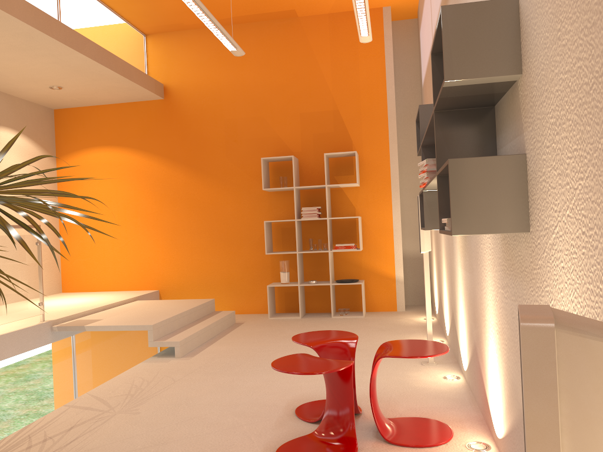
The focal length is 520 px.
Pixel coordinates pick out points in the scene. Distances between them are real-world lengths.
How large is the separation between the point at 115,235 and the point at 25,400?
9.93 feet

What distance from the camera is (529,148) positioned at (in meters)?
1.70

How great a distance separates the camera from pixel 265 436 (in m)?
2.79

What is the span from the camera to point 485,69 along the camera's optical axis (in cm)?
176

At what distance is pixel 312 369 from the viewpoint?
7.91 ft

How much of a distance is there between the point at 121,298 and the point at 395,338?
11.1 ft

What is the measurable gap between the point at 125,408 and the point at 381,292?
3912mm

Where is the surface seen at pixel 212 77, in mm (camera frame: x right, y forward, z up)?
(-1194, 6990, 1982)

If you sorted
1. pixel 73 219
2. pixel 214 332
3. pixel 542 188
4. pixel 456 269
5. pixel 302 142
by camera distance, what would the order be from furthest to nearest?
pixel 302 142, pixel 214 332, pixel 456 269, pixel 73 219, pixel 542 188

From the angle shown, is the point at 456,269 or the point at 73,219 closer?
the point at 73,219

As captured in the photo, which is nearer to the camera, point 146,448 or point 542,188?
point 542,188

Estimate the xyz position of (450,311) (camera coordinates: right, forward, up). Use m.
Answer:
(1.27, 4.47, -0.73)

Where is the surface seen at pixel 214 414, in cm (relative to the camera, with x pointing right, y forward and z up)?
(-53, 317, -115)

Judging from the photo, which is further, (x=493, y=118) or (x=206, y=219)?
(x=206, y=219)

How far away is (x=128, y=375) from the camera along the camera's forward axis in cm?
414

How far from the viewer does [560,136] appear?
54.5 inches

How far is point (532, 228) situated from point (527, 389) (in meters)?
1.36

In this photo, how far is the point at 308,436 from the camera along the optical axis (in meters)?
2.73

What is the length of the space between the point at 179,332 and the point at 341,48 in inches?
160

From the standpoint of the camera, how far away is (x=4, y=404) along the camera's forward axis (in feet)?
14.1

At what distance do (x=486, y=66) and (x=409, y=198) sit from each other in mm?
5346

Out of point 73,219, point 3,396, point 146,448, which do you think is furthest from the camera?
point 3,396

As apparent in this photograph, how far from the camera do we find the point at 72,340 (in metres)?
5.25
